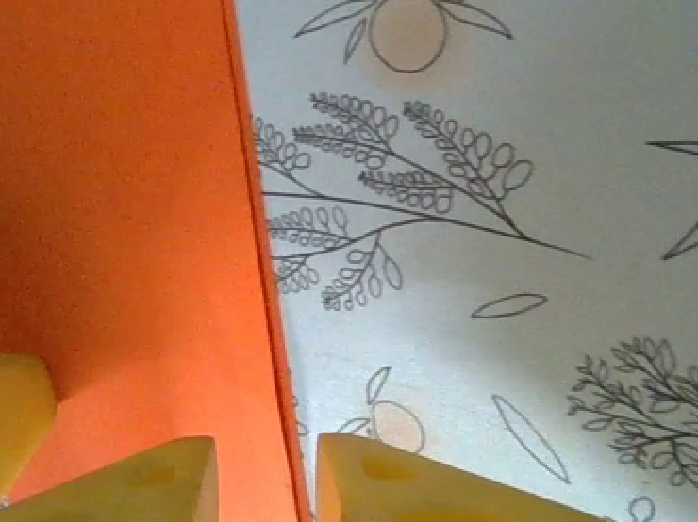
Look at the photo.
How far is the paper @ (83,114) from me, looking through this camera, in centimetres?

13.7 centimetres

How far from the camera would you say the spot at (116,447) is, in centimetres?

16.6 centimetres

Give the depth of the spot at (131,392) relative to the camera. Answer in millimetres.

156 millimetres

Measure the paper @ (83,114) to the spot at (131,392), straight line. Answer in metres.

0.060 metres

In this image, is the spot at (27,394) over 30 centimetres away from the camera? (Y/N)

N

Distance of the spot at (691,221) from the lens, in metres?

0.085 metres

